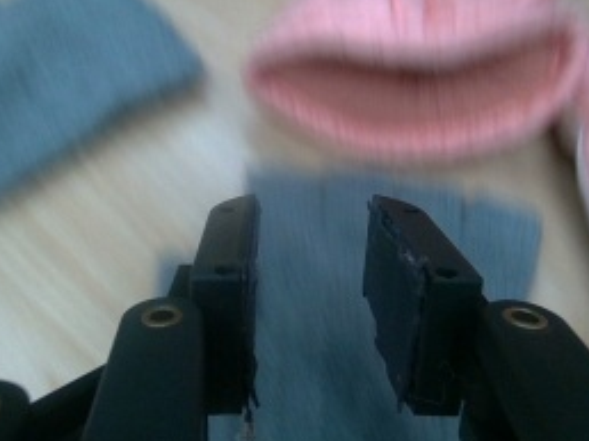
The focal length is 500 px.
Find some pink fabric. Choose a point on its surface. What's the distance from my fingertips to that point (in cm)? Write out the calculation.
Where the fingertips would meet: pixel (303, 245), depth ≈ 11.2 cm
Pink fabric: pixel (416, 60), depth ≈ 13.9 cm
Ahead = object depth - fingertip depth = 13.9 - 11.2 = 2.7 cm
Right of the fingertips ≈ 3.4 cm
Down from the fingertips ≈ -5.0 cm
Total distance = sqrt(ahead^2 + right^2 + down^2) = sqrt(2.7^2 + 3.4^2 + (-5.0)^2) = 6.6 cm
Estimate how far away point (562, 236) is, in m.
0.166
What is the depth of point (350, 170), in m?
0.173
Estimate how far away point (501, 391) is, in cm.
5.9
